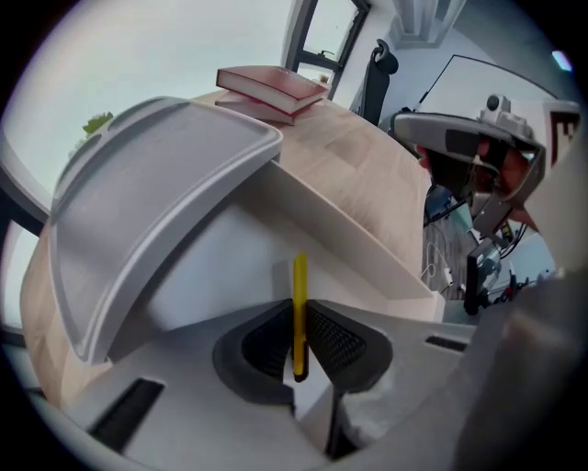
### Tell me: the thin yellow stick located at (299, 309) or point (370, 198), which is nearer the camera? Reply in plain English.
The thin yellow stick located at (299, 309) is nearer.

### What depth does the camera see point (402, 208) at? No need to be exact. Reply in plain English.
The camera is 209 mm from point (402, 208).

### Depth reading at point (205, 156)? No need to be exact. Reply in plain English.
71 mm.

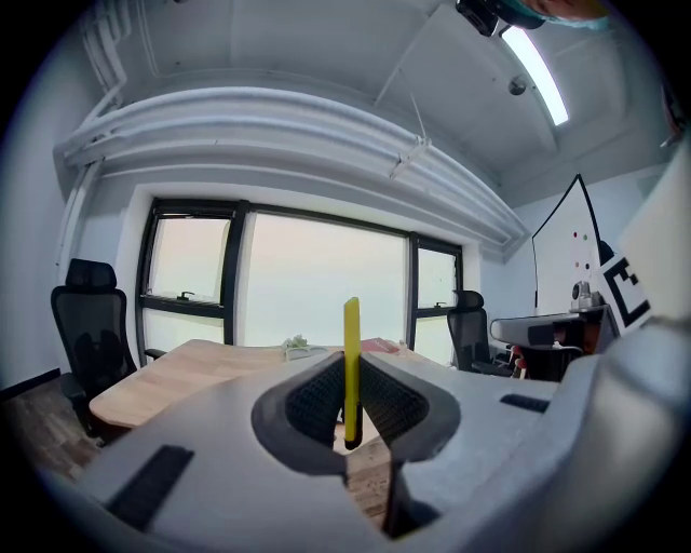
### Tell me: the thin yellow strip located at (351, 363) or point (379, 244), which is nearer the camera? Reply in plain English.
The thin yellow strip located at (351, 363) is nearer.

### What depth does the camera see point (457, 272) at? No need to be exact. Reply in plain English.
The camera is 1882 mm from point (457, 272).

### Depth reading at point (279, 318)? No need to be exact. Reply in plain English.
1173 mm.

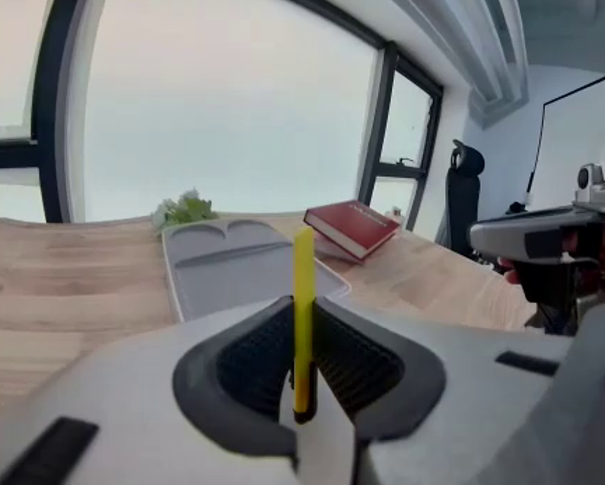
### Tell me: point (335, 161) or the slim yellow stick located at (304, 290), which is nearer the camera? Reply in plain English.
The slim yellow stick located at (304, 290) is nearer.

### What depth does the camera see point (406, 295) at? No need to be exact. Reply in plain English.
The camera is 397 mm from point (406, 295).

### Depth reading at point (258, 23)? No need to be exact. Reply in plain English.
571 mm.

